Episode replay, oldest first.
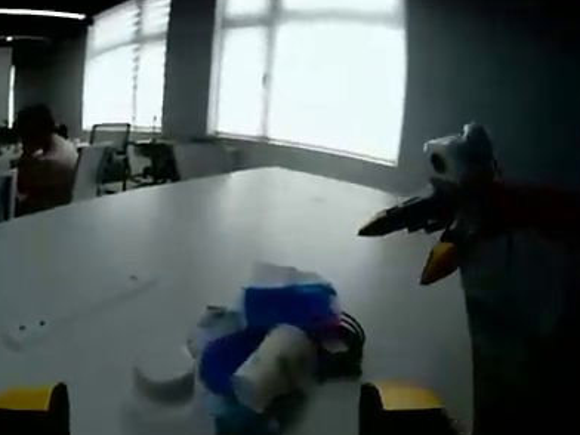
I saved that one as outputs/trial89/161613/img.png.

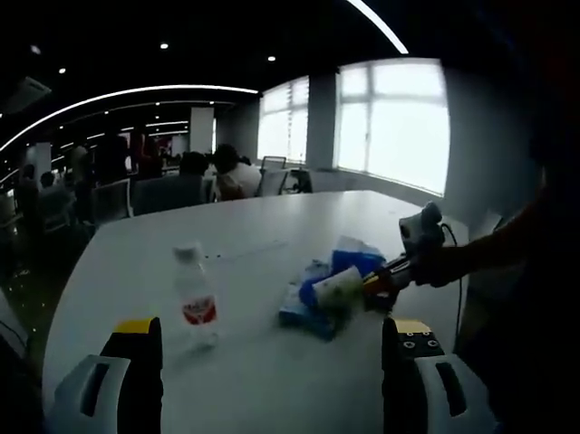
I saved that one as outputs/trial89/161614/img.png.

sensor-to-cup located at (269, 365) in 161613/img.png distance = 11.4 in
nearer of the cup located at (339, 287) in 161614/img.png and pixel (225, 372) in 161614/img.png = Pixel (225, 372) in 161614/img.png
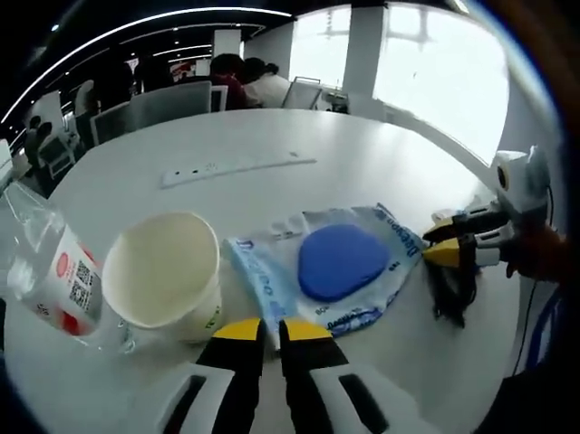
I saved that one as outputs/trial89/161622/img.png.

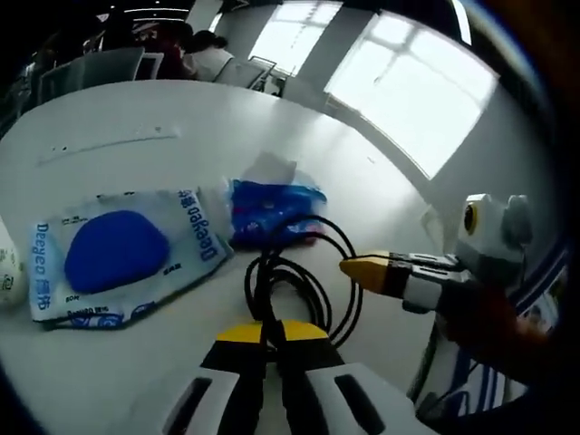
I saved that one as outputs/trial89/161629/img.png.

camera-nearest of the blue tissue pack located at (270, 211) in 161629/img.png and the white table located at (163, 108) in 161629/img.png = The blue tissue pack
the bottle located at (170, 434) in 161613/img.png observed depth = 5.4 in
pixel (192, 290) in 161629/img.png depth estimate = 6.1 in
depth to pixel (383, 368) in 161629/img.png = 6.8 in
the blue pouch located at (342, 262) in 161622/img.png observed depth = 7.1 in
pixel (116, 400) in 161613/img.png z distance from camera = 10.2 in
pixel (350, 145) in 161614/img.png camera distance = 99.3 in
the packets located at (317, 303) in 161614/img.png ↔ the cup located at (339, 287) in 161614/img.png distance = 1.9 in
